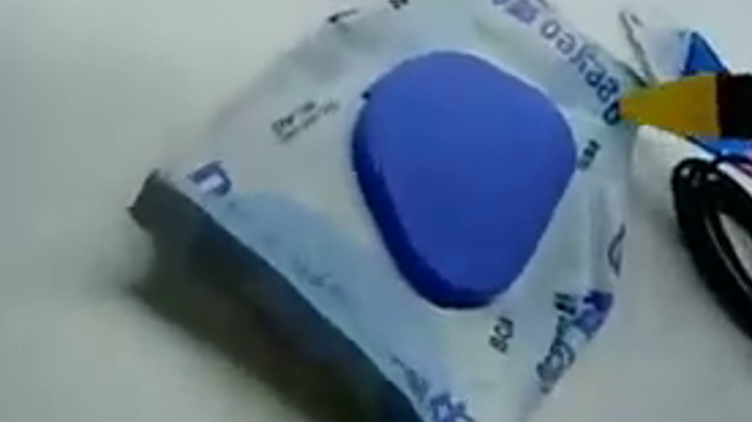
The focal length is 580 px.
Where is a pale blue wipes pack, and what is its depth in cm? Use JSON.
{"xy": [431, 249], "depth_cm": 15.0}
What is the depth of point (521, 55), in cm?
23.0
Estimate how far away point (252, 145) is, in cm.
13.4
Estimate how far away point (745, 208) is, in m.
0.298
